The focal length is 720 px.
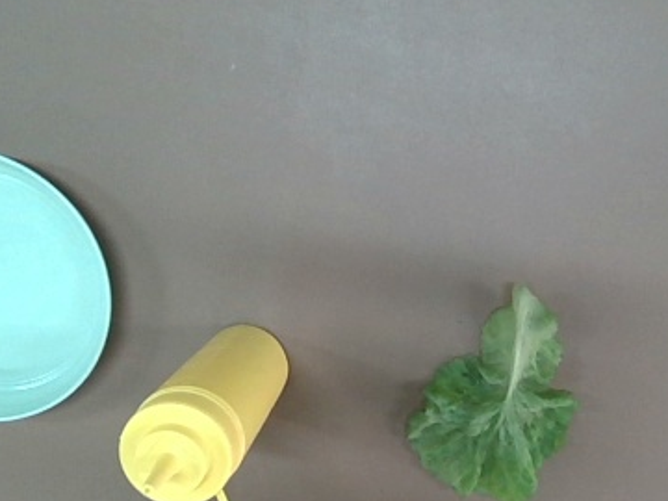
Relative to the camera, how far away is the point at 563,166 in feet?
1.634

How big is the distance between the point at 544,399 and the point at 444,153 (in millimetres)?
193

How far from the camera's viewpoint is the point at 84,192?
547mm

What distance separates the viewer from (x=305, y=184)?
1.719ft

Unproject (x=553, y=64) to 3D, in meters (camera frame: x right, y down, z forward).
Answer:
(0.150, -0.127, 0.489)

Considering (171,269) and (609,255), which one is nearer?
(609,255)

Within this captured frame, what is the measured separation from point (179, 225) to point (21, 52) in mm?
154

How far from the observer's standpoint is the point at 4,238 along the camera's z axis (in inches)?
21.85

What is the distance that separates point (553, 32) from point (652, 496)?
1.173 ft

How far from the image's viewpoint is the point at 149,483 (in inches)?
14.16

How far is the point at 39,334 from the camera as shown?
563 mm

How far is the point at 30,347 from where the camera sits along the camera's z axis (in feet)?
1.855

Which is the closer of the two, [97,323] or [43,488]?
[97,323]

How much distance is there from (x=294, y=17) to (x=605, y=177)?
0.787 ft

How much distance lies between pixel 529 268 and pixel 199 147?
250mm

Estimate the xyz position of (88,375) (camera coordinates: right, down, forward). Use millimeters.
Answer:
(-178, 93, 544)

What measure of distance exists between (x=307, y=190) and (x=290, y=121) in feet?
0.158

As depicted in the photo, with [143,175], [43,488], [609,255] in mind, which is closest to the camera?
[609,255]

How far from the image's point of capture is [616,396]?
51.7 cm

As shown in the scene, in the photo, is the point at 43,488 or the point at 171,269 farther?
the point at 43,488

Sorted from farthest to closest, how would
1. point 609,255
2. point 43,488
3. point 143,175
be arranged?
point 43,488 > point 143,175 > point 609,255

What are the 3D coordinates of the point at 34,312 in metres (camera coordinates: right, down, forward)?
(-0.220, 0.048, 0.561)

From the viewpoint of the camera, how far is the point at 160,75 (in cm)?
52.7
